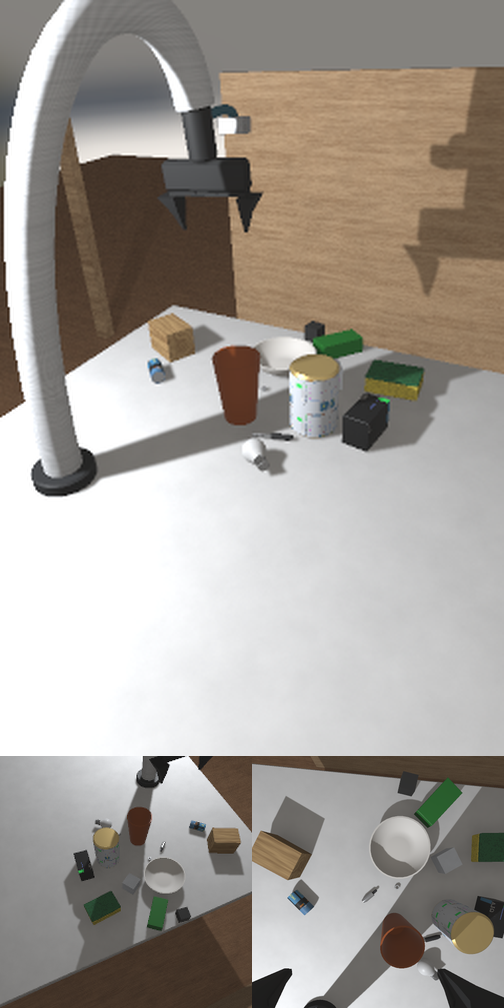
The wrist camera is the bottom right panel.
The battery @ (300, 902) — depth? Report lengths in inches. 14.8 in.
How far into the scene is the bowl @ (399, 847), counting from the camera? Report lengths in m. 0.393 m.
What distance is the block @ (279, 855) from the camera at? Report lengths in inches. 13.0 in.
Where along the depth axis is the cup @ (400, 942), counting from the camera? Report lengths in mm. 381 mm.
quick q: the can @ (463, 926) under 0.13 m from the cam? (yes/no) No.
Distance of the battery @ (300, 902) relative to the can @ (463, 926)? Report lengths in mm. 307 mm.
